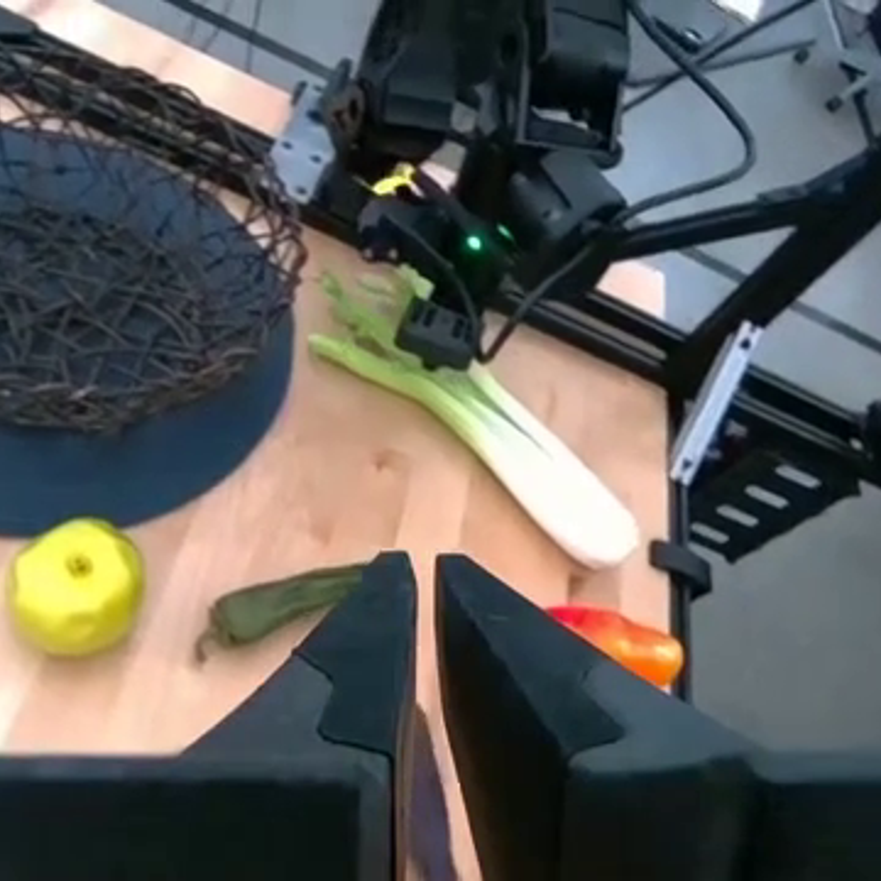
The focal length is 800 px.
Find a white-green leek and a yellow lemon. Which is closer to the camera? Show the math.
White-green leek: pixel (529, 461), depth ~ 62.6 cm
Yellow lemon: pixel (74, 591), depth ~ 41.6 cm
Compare the depths: 41.6 < 62.6
Closer: yellow lemon
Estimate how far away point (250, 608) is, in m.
0.479
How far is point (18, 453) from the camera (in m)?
0.505
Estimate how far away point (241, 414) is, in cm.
58.2
